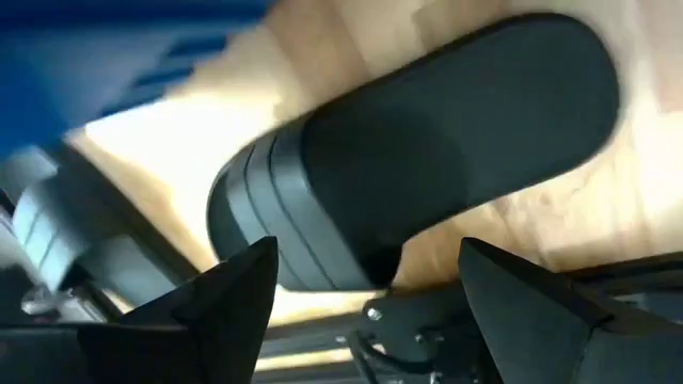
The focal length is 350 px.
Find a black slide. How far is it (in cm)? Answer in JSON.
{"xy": [482, 121], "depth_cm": 16.4}
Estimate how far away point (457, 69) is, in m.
0.157
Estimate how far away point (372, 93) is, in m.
0.174
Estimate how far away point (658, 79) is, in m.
0.160
